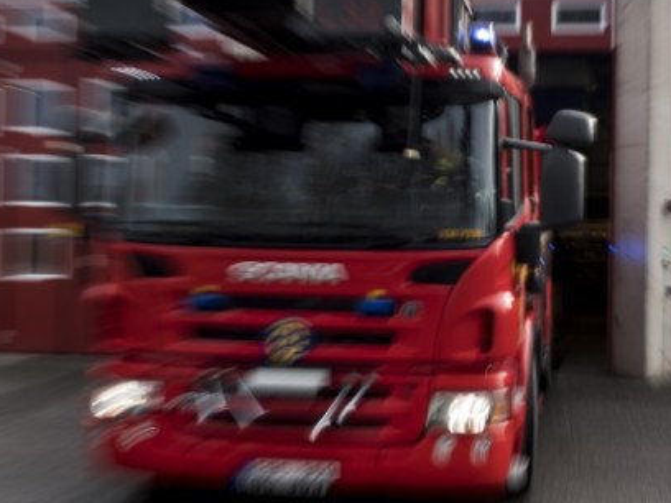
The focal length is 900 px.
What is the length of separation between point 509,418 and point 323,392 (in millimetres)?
884

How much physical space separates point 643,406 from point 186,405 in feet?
15.3

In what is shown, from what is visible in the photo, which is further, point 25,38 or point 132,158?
point 25,38

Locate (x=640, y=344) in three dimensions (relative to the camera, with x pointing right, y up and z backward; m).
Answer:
(3.02, -0.92, -8.71)

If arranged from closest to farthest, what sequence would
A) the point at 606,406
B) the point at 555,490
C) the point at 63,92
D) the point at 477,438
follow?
the point at 477,438 → the point at 555,490 → the point at 606,406 → the point at 63,92

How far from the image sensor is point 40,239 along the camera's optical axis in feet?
33.6

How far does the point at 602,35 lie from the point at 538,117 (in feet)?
6.22

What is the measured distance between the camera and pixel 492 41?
5.04 m

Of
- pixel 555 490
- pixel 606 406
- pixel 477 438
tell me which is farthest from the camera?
pixel 606 406

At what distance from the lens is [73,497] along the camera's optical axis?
17.2ft

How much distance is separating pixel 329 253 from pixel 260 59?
3.55 feet

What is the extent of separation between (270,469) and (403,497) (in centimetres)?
74

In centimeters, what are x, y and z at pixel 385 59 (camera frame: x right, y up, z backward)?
(25, 93, -433)

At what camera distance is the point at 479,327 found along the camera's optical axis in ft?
13.7

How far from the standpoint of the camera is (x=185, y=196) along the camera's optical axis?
4539 mm

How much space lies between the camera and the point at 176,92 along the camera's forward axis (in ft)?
15.3

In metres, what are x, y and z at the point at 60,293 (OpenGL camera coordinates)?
(-3.02, -0.45, -10.24)

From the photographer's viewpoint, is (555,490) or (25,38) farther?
(25,38)

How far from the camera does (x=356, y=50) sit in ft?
14.2

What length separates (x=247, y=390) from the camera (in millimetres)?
4299

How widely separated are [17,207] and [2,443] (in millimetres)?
4289

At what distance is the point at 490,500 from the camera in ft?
16.0

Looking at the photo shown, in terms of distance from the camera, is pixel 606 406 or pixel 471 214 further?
pixel 606 406
